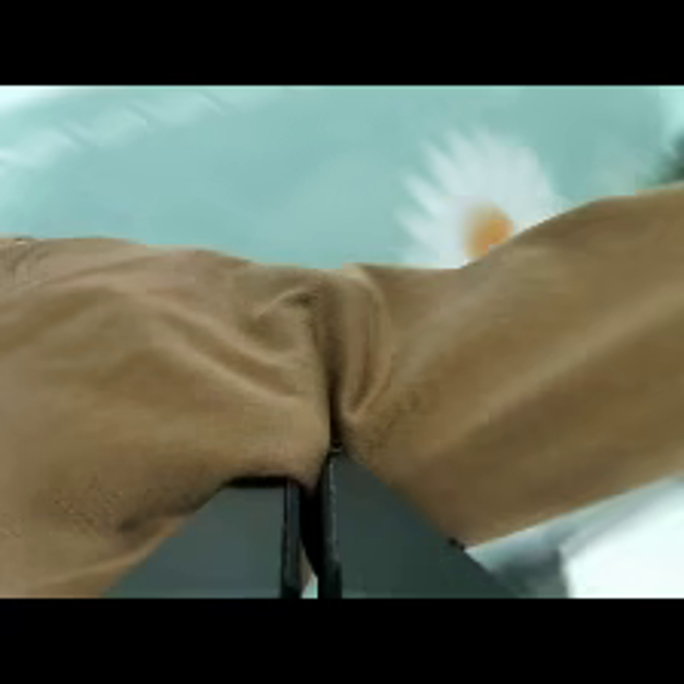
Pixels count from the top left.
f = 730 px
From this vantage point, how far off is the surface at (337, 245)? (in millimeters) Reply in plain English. The surface at (337, 245) appears at a camera distance of 389 mm.
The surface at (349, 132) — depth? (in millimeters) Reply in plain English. Seen from the camera, the surface at (349, 132) lies at a depth of 390 mm.
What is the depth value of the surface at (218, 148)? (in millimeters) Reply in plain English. In camera coordinates, the surface at (218, 148) has a depth of 361 mm.
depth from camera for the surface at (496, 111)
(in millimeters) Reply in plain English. Looking through the camera, the surface at (496, 111) is about 428 mm away.
